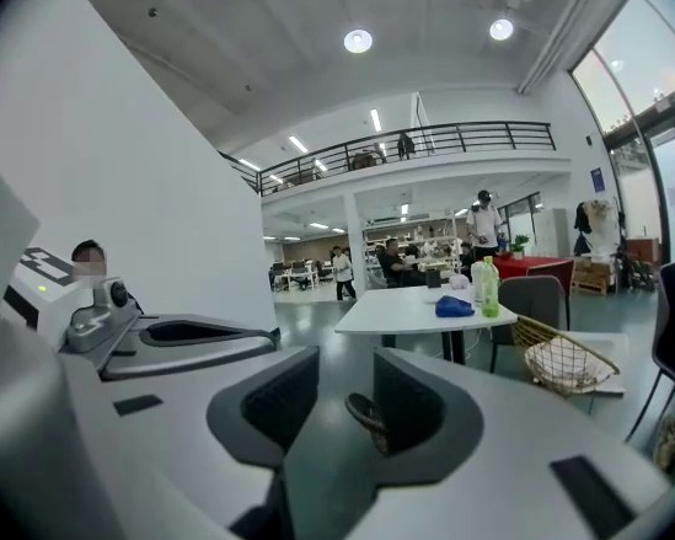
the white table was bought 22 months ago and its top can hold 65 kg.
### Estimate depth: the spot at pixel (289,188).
Roughly 4.02 m.

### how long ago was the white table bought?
22 months ago

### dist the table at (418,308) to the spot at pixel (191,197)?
Roughly 2.05 m.

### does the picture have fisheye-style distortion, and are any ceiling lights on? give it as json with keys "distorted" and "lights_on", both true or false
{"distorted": true, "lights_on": true}

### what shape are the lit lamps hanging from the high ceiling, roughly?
round

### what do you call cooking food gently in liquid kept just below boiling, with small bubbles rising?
simmering

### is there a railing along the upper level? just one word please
yes

